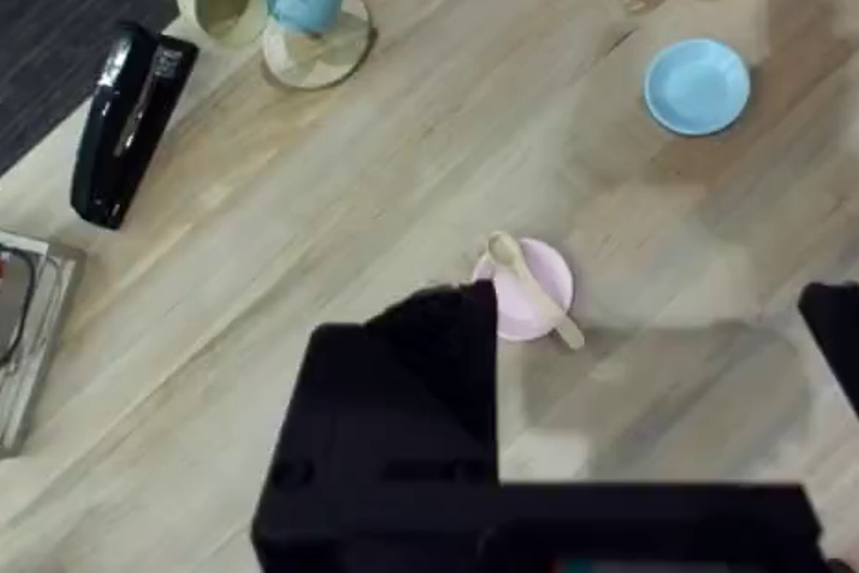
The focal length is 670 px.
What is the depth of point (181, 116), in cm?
60.5
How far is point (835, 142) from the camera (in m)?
0.503
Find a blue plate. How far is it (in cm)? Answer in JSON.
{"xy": [697, 74], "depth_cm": 52.7}
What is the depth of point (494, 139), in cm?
55.0
